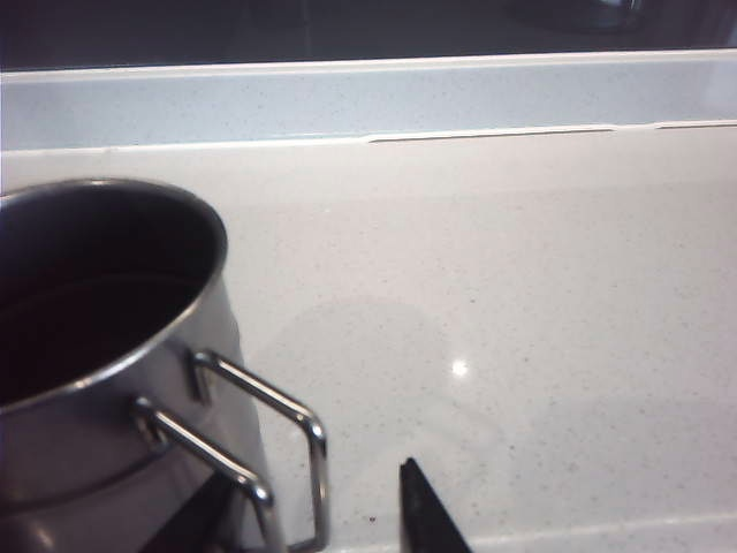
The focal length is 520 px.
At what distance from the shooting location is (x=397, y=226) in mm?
308

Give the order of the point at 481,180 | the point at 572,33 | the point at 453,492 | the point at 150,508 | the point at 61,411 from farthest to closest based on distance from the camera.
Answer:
the point at 572,33, the point at 481,180, the point at 453,492, the point at 150,508, the point at 61,411

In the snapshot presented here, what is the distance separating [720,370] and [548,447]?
8.8 cm

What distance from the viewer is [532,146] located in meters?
0.39

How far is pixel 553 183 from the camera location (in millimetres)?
348

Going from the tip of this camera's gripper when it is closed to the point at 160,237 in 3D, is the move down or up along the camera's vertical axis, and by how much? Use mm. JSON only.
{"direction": "up", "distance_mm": 47}

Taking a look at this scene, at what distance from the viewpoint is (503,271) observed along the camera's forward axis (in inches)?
10.76

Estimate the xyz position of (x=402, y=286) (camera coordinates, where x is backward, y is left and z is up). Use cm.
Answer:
(-26.4, -1.4, -0.6)

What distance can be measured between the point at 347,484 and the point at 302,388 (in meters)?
0.05

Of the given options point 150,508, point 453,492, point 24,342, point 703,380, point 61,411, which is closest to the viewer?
point 61,411

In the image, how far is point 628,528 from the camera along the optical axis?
0.549 ft

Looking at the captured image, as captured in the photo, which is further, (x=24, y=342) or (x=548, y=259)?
(x=548, y=259)

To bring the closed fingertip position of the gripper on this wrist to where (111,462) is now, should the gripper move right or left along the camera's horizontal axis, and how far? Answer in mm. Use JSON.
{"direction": "left", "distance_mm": 37}

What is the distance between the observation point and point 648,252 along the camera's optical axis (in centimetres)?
28.5

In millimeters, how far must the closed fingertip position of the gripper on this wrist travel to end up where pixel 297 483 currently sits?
93

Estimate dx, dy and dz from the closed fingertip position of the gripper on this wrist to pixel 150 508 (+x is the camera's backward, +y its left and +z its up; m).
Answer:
(-0.010, 0.036, -0.010)

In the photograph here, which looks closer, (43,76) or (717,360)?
(717,360)

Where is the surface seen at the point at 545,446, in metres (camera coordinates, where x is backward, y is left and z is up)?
(-0.191, -0.062, -0.062)

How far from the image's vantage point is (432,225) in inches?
12.18

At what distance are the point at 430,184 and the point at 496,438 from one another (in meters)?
0.20

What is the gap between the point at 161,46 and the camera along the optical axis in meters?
0.38

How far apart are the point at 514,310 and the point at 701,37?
30.8cm

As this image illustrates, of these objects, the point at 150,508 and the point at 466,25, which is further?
the point at 466,25

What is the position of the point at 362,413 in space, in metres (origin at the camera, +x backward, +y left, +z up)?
(-0.203, 0.005, -0.054)

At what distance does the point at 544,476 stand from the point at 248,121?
12.40 inches

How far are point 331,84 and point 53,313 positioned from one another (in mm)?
284

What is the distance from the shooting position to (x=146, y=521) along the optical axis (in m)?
0.11
